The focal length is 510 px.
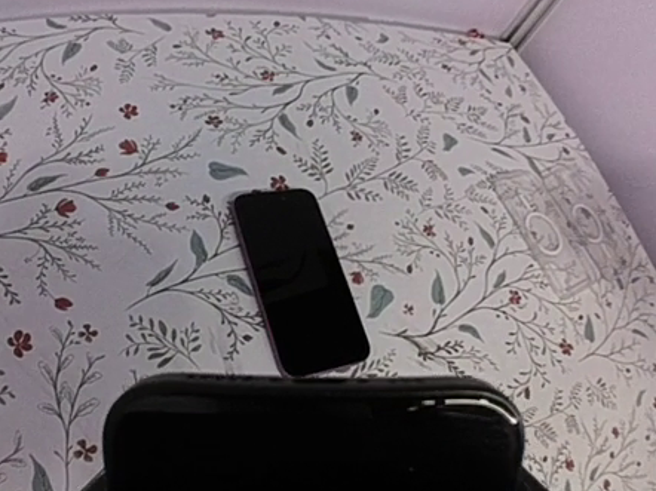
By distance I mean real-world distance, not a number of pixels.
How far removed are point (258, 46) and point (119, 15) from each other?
148 mm

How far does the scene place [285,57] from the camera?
50.0 cm

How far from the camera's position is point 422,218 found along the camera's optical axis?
45.7cm

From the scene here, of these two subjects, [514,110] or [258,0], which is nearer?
[258,0]

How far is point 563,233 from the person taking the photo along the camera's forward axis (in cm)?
53.5

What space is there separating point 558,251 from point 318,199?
28.1 centimetres

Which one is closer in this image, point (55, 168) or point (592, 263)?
point (55, 168)

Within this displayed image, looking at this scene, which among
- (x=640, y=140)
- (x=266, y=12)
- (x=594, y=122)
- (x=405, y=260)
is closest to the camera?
(x=405, y=260)

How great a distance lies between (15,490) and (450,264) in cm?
37.9

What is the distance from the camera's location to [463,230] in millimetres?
471

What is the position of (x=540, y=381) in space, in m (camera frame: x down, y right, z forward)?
(0.123, 0.192, 0.418)

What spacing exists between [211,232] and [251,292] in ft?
0.182

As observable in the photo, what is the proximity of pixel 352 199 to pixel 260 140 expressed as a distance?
95 mm

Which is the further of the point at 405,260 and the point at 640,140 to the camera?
the point at 640,140

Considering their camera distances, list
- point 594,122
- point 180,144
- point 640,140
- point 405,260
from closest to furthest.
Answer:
point 180,144, point 405,260, point 640,140, point 594,122

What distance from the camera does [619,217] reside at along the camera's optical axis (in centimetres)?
61.3

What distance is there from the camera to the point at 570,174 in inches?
23.97

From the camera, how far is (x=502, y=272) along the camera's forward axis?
465mm

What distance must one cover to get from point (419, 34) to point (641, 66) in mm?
330

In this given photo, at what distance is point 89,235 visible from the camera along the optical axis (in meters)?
0.327

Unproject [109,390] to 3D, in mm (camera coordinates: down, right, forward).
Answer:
(90, -134, 284)

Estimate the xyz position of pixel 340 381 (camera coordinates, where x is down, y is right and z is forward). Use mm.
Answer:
(22, 2, 79)

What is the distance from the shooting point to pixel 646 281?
0.570 m
